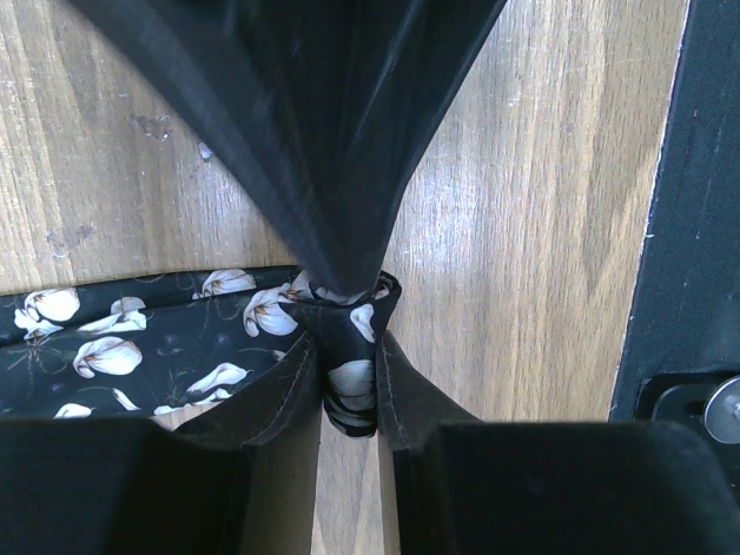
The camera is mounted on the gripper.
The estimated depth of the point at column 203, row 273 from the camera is 5.8 inches.
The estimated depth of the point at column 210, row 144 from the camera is 3.0 inches.
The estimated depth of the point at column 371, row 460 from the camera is 6.9 inches.
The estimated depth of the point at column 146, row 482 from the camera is 1.4 inches.
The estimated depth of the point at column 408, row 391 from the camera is 3.6 inches.
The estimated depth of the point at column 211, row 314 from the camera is 5.6 inches.
